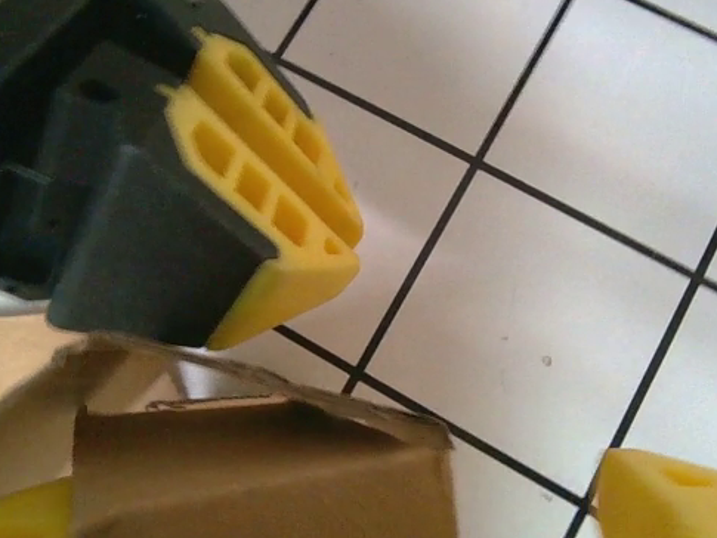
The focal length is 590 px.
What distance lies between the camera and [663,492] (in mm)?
73

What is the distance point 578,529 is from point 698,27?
21.6 centimetres

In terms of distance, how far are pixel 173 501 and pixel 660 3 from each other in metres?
0.281

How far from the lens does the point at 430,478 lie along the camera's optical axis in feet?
0.232

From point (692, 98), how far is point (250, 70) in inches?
7.75

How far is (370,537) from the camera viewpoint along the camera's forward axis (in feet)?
0.223

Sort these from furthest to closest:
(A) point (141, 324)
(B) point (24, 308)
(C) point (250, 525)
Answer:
(B) point (24, 308) → (A) point (141, 324) → (C) point (250, 525)

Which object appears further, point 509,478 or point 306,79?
point 306,79

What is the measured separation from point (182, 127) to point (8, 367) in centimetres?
18.1

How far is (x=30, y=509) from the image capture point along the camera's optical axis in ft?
0.242

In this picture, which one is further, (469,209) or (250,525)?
(469,209)

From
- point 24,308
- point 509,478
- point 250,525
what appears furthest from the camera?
point 24,308

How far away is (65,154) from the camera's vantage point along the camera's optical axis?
0.106m

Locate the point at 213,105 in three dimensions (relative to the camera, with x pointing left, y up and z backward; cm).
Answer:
(3.3, 3.7, -13.4)

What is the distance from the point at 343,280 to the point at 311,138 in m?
0.039

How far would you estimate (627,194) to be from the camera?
238 millimetres

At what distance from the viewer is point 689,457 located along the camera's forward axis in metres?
0.218

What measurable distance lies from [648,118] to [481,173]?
0.075m

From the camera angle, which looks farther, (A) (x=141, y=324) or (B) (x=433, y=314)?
(B) (x=433, y=314)

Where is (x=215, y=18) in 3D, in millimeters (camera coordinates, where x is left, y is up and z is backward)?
(34, 60, -139)

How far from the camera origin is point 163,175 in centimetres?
10.3

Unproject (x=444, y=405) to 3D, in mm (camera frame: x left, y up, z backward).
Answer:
(-34, -53, -228)

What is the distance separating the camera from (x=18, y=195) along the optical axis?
0.115 m
